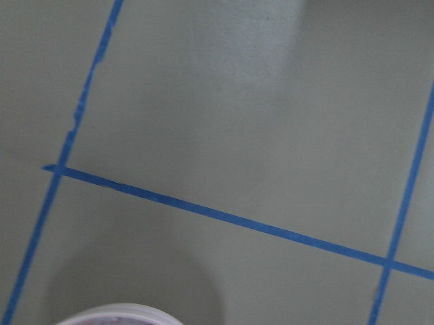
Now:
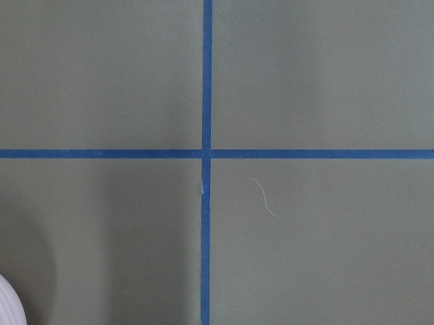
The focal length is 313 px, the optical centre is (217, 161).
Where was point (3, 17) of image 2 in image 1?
[239, 83]
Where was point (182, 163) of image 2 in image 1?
[365, 266]
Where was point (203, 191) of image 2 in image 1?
[376, 297]
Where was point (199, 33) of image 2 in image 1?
[410, 154]
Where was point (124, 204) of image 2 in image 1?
[305, 289]
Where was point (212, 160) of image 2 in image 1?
[392, 270]
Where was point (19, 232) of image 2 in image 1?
[200, 289]
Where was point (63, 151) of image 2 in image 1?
[263, 224]
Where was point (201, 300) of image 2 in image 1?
out of view
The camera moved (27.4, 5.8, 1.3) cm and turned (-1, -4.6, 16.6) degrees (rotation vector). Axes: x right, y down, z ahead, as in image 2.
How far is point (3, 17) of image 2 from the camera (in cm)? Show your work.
In image 1: (239, 83)
Lens distortion: small
Without the rotation = (239, 83) rotated by (1, 4.6, -16.6) degrees = (240, 70)
Shift in x = 240 - 3 = 237 px
Pixels from centre = 240 - 217 = 23 px
Depth = (focal length · move right - pixels from centre · move ahead) / shift = (313 · 27.4 - 23 · 1.3) / 237 = (8576.2 - 29.9) / 237 = 8546.3 / 237 = 36.1 cm
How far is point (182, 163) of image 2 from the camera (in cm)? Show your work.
In image 1: (365, 266)
Lens distortion: small
Without the rotation = (365, 266) rotated by (1, 4.6, -16.6) degrees = (421, 213)
Shift in x = 421 - 182 = 239 px
Pixels from centre = 421 - 217 = 204 px
Depth = (focal length · move right - pixels from centre · move ahead) / shift = (313 · 27.4 - 204 · 1.3) / 239 = (8576.2 - 265.2) / 239 = 8311 / 239 = 34.8 cm
